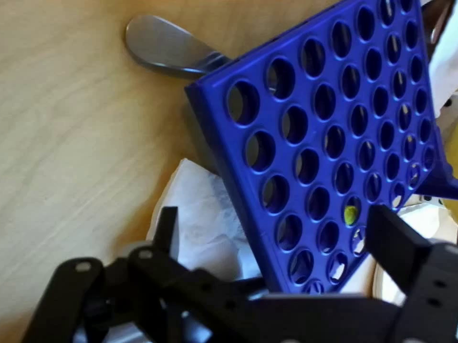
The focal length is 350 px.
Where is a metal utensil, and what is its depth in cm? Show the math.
Position in the image: (168, 45)
Edge pixels: (164, 71), (185, 30)
Size in pixels = sqrt((185 - 164)^2 + (71 - 30)^2) = 46 px
True size: about 2.7 cm
Depth = focal length * true size / size in pixels = 350 * 2.7 / 46 = 20.5 cm
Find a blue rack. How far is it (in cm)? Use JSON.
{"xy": [325, 164], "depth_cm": 25.3}
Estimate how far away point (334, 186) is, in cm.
25.9
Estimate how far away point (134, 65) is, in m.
0.189
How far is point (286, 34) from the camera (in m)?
0.218
